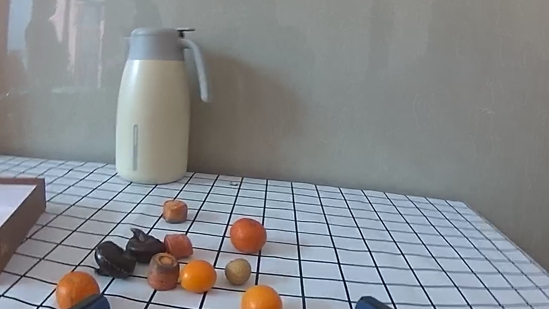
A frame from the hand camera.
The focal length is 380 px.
Measuring distance in pixels from the image's bottom edge, which of the cream thermos jug or the smoother orange at pixel (198,275) is farther? -> the cream thermos jug
If the cream thermos jug swapped spots with whatever lies at the centre of the frame, would the centre item head right or left? -> left
If fog creeps into the image from the top edge, which of the cream thermos jug or the smoother orange at pixel (198,275) is swallowed first? -> the cream thermos jug
